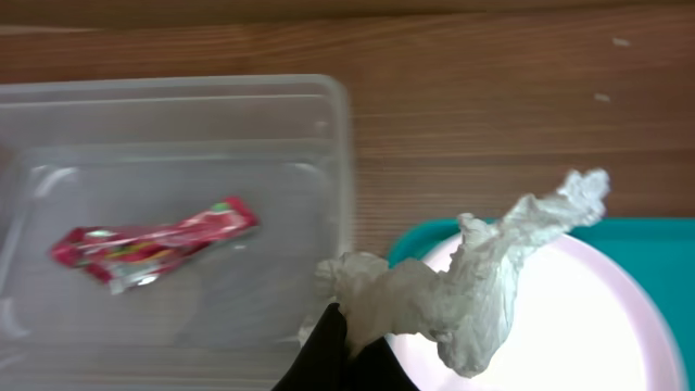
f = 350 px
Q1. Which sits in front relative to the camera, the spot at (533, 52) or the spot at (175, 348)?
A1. The spot at (175, 348).

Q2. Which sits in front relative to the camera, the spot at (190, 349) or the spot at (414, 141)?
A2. The spot at (190, 349).

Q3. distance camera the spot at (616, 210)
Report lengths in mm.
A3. 290 millimetres.

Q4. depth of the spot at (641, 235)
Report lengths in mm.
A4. 275 millimetres.

